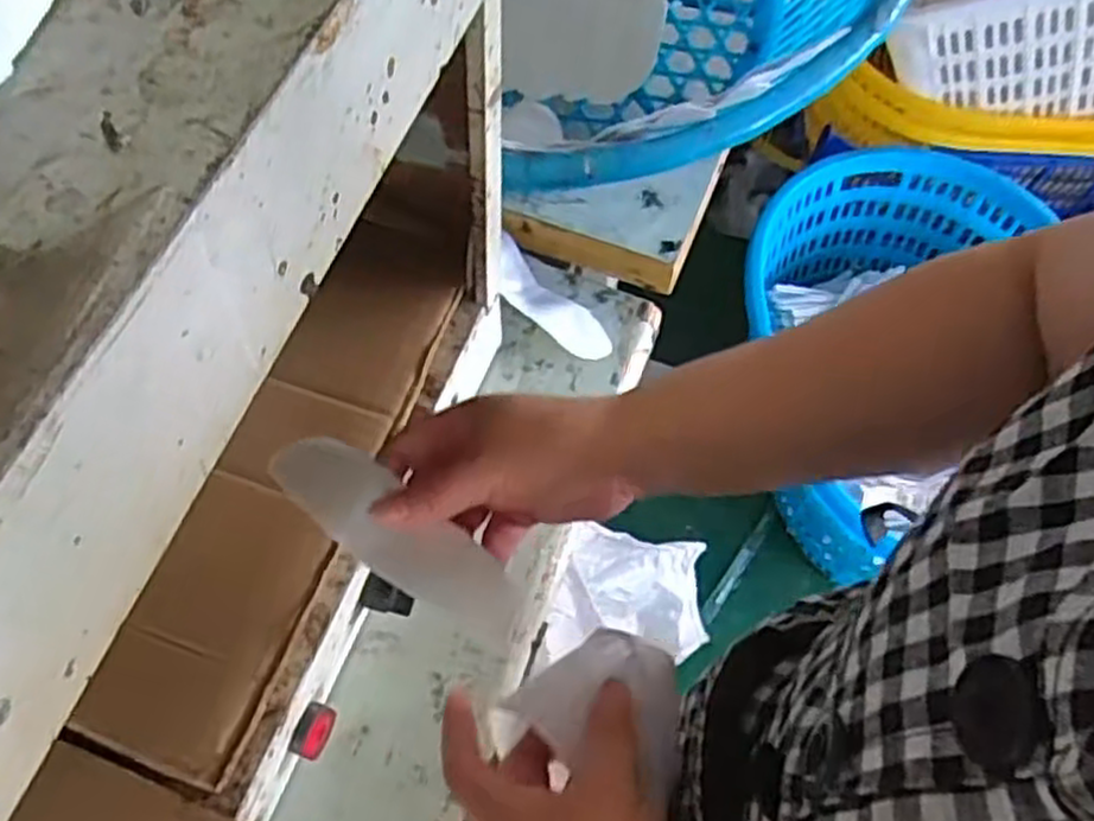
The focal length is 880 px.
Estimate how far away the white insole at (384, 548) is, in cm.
40.8
